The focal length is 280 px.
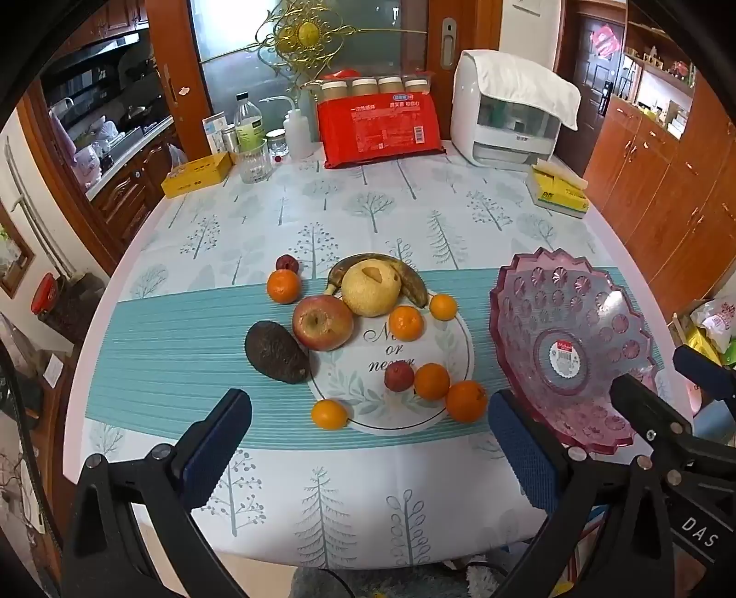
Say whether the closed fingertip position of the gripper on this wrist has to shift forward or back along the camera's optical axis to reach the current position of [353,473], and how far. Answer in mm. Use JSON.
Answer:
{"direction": "forward", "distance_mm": 119}

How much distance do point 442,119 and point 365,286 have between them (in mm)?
603

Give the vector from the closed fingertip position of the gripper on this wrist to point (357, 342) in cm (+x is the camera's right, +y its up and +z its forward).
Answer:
(-1.0, -0.2, 20.2)

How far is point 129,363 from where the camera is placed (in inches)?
12.43

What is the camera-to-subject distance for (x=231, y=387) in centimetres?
30.2

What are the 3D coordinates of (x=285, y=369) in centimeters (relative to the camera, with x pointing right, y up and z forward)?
(-8.2, -5.8, 27.7)

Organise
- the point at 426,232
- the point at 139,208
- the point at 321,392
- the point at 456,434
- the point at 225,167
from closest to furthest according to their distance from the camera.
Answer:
the point at 456,434 → the point at 321,392 → the point at 426,232 → the point at 225,167 → the point at 139,208

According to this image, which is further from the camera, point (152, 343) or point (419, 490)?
point (152, 343)

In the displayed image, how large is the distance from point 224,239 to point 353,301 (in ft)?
0.98

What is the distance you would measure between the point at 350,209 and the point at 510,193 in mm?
348

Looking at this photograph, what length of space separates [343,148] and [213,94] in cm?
44.7

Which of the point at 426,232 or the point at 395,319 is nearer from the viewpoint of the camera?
the point at 395,319

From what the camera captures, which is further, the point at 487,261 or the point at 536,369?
the point at 487,261

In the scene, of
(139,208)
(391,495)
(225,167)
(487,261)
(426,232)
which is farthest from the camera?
(139,208)

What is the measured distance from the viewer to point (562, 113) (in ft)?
1.31

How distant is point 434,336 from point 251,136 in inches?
24.46

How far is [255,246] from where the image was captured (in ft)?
1.42

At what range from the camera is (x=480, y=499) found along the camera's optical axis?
0.740ft

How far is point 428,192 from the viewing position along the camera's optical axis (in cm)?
50.5

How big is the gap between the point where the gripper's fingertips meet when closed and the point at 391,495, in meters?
0.18

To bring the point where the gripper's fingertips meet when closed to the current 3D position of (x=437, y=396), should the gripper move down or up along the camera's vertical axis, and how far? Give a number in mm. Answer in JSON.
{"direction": "down", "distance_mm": 51}

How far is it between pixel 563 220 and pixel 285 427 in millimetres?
628

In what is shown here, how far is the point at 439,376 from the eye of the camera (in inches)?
10.75

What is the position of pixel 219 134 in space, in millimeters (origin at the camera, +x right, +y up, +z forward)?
(-399, 484, 580)

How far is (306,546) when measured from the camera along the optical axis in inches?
8.04

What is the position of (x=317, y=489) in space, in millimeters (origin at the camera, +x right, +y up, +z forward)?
(-48, -177, 240)

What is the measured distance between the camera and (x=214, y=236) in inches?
17.94
